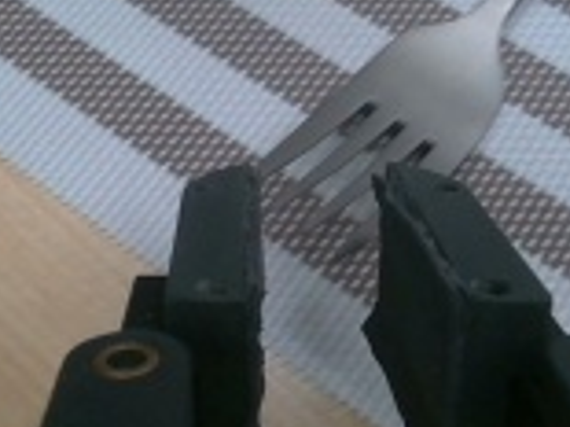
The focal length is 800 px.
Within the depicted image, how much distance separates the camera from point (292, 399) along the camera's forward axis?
0.408ft

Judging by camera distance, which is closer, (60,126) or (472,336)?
(472,336)

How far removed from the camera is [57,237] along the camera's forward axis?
13.2cm

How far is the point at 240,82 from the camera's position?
143 mm

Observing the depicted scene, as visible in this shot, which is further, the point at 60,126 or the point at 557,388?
the point at 60,126

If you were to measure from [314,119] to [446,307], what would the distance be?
6.9 centimetres

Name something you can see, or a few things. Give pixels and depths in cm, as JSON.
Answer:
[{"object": "fork", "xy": [498, 5], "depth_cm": 14.9}]

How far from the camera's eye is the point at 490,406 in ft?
0.252

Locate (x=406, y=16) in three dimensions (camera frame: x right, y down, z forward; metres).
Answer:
(0.022, -0.037, 0.149)

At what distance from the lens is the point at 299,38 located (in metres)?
0.146

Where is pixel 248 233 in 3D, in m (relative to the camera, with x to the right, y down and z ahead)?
(-0.004, 0.002, 0.086)

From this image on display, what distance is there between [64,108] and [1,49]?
1.8 cm

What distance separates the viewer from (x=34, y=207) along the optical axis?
133 mm

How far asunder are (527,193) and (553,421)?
2.93 inches

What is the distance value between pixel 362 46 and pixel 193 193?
6.5 centimetres

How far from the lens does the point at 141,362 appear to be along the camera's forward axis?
7.1cm

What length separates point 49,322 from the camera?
0.127 m
